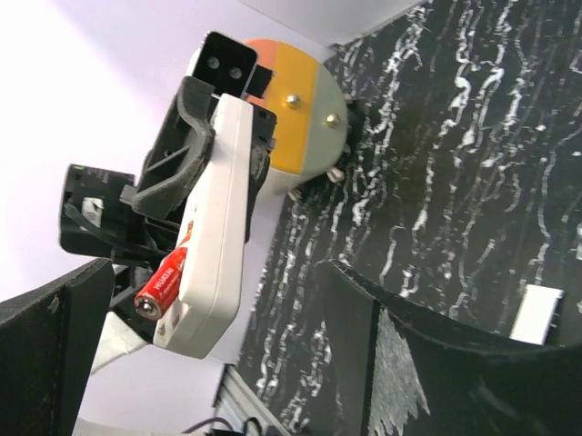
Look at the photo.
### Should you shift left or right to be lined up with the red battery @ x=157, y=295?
Easy: left.

